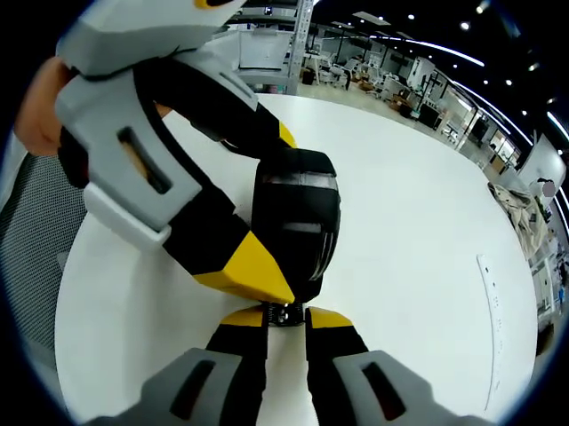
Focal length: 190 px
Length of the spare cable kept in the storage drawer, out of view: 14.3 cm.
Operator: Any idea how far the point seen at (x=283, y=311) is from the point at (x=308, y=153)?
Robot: 9.8 centimeters
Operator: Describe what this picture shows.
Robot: A wrist or gripper camera looks over a white table in a large room, where grey, black and yellow gripper parts meet around a small dark object.
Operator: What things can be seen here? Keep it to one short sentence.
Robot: There are grey and black gripper parts with yellow tips, a dark object, a white table, a thin white strip, and chairs and ceiling lights in the background.
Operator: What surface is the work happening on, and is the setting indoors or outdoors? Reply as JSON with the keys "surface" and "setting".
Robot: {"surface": "white tabletop", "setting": "indoors"}
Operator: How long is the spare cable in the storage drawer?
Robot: 14.3 cm
